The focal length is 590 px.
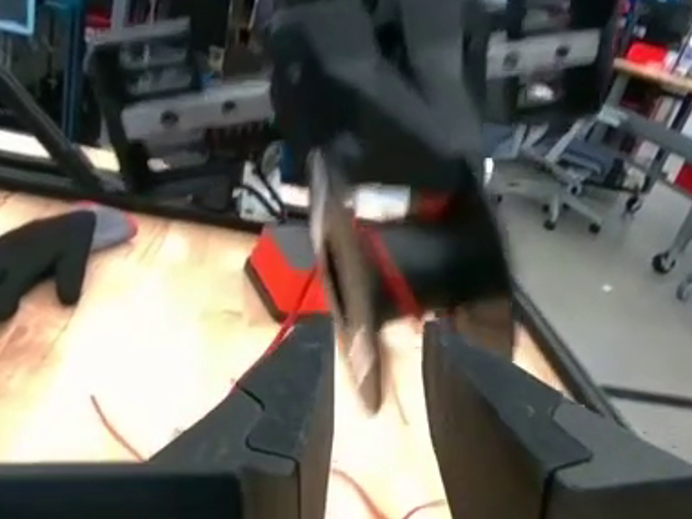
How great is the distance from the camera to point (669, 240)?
3.835 meters

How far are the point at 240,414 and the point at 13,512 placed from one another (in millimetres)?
34

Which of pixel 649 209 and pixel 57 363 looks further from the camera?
pixel 649 209

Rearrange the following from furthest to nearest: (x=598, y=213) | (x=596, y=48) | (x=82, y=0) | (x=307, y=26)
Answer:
(x=598, y=213), (x=82, y=0), (x=596, y=48), (x=307, y=26)

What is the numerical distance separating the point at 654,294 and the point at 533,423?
328.6cm

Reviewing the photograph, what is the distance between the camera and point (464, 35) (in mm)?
180

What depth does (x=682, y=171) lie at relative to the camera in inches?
133.26

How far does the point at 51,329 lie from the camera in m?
0.460

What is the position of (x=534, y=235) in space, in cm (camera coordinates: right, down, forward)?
(105.1, -14.0, 331.3)

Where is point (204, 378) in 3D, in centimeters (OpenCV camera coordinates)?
(-11.1, 9.2, 45.8)

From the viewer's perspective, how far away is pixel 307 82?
178 mm

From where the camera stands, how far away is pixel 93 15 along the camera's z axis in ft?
7.551

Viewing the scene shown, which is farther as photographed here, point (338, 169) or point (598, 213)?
point (598, 213)

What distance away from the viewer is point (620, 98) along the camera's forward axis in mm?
3669

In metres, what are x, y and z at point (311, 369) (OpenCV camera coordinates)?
(-0.005, 0.015, 0.081)

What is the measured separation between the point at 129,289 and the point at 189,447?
0.509 meters

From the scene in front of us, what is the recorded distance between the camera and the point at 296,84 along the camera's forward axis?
0.595 ft

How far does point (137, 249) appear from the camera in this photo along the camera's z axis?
601 millimetres

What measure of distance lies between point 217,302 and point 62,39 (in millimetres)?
2141

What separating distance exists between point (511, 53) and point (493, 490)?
0.580 feet

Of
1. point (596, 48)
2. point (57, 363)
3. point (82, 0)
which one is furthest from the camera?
point (82, 0)

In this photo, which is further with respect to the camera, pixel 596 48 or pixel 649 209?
pixel 649 209

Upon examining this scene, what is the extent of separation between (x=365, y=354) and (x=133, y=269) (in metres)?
0.466
